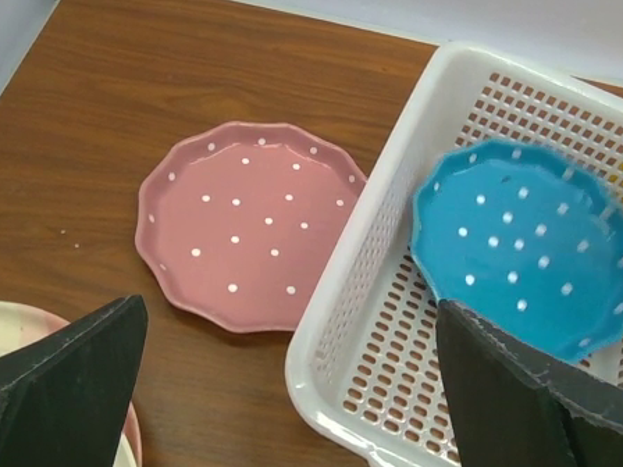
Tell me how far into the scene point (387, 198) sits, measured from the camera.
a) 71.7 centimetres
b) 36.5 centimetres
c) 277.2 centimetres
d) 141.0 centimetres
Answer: b)
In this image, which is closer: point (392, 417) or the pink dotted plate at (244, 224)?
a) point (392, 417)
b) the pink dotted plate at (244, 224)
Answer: a)
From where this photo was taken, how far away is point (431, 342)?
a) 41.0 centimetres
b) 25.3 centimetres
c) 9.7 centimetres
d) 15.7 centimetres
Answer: a)
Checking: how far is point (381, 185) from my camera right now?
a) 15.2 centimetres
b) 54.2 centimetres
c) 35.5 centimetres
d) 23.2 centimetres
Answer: c)
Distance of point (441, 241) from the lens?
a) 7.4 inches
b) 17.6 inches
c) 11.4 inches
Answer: b)
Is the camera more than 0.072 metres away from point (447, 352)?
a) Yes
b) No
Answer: a)
